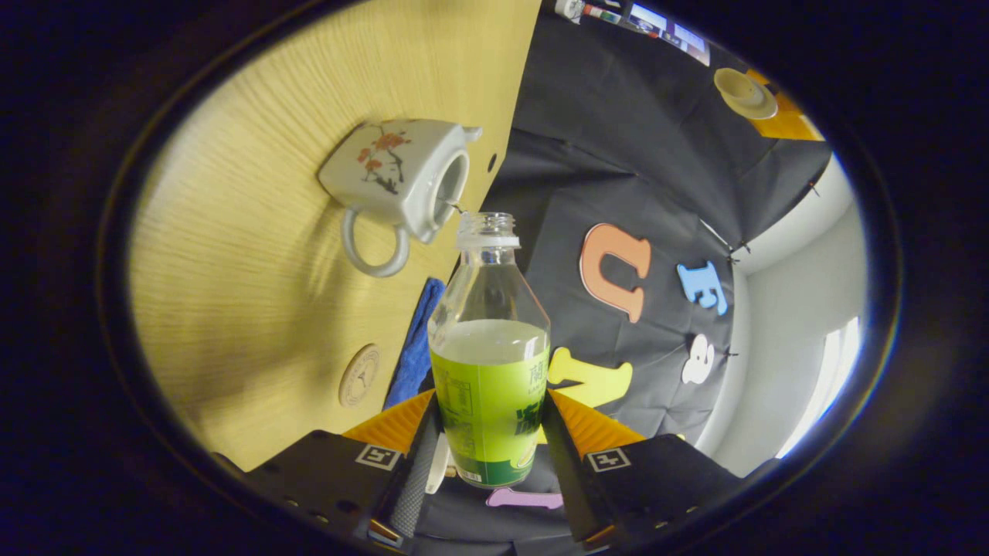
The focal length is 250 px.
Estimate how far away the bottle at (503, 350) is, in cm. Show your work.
Actual span ≈ 5.5 cm
Opposite edges: (430, 350), (548, 350)
Span in the image = 548 − 430 = 118 px
Depth = focal length × actual span ÷ span in the image = 250 × 5.5 ÷ 118 = 11.7 cm
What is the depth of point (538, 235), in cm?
74.6
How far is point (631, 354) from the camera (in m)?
0.723
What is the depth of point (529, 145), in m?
0.792
